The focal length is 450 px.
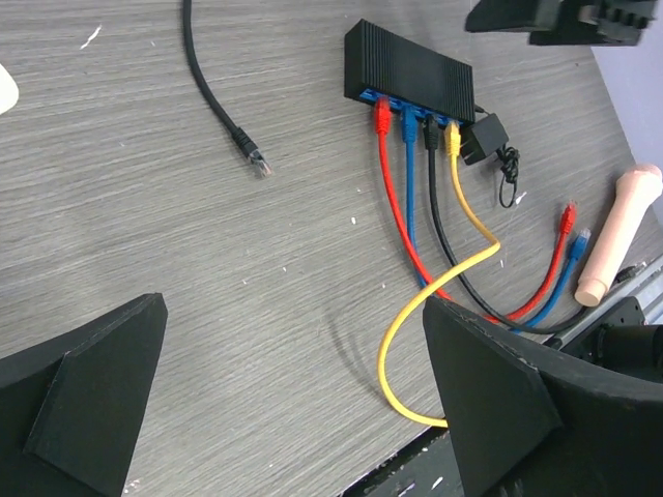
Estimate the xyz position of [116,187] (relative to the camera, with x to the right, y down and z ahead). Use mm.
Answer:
(-144, -41, 291)

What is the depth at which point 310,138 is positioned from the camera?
1.253 feet

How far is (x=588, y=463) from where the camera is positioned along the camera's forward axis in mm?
68

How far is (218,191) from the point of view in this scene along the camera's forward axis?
1.078 feet

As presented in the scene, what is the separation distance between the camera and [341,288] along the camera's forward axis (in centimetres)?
36.9

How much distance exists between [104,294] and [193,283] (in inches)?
2.27

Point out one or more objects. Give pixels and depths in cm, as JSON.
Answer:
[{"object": "loose black plug", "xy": [254, 159], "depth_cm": 33.9}]

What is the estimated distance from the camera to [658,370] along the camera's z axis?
0.461 metres

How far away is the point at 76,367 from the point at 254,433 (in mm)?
246

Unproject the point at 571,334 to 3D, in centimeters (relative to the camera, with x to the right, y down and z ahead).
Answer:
(26.7, 9.7, 51.6)

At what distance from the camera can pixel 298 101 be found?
383mm

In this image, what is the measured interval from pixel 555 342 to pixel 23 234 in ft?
1.658

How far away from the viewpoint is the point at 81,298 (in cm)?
26.7

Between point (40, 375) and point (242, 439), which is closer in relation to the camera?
point (40, 375)

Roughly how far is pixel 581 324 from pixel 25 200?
1.823 feet

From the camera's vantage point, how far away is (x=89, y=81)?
11.59 inches

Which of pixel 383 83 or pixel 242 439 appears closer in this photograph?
pixel 242 439

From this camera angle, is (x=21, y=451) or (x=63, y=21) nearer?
(x=21, y=451)
